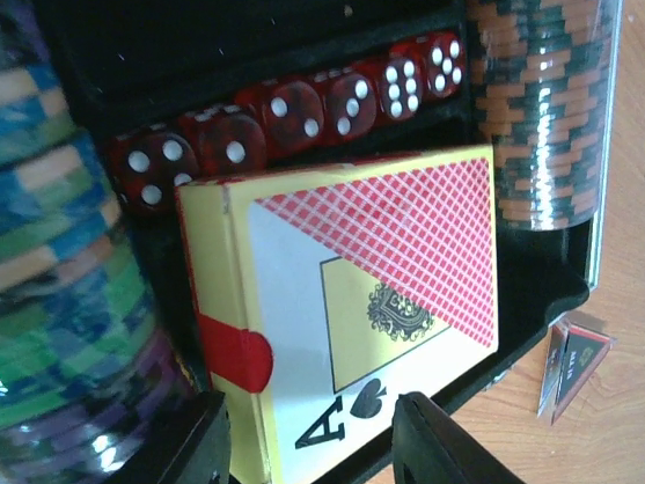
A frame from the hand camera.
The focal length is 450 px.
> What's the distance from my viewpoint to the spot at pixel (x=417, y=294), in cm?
About 11 centimetres
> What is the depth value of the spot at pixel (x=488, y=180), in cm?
About 13 centimetres
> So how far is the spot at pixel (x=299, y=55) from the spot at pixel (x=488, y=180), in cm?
About 6 centimetres
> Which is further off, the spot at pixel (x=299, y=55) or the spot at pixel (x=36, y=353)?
The spot at pixel (x=299, y=55)
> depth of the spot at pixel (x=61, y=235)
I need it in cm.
About 6 centimetres
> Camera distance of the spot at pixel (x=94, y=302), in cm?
About 7 centimetres
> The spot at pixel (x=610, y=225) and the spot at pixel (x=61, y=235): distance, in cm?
About 27 centimetres
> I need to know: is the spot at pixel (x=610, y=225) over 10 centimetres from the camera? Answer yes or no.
Yes
